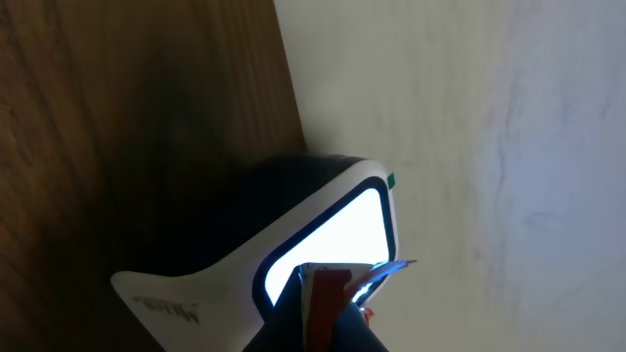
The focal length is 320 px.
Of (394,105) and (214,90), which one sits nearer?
(214,90)

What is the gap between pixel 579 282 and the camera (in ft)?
0.680

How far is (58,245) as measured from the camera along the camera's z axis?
0.391 feet

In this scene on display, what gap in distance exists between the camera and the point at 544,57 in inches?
6.38

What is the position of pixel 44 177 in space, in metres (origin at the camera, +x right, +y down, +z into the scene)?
(-0.097, 0.001, 0.114)

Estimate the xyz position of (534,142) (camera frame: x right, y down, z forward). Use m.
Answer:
(0.130, -0.019, 0.182)

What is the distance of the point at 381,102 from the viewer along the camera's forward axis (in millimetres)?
215

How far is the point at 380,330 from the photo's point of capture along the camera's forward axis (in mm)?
329

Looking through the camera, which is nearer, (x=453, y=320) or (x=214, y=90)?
(x=214, y=90)

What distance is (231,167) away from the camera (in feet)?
0.627

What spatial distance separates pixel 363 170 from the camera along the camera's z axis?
5.96 inches

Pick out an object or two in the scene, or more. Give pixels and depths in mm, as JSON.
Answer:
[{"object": "white barcode scanner", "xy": [333, 225], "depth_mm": 144}, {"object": "small red-and-white sachet", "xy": [328, 284], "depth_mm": 77}]

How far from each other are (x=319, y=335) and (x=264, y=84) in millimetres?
178

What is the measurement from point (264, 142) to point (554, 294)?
0.748 feet

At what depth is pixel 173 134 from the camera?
0.514 ft

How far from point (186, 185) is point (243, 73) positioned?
0.076 m

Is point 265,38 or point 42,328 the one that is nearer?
point 42,328

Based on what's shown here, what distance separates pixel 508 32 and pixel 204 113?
166 millimetres
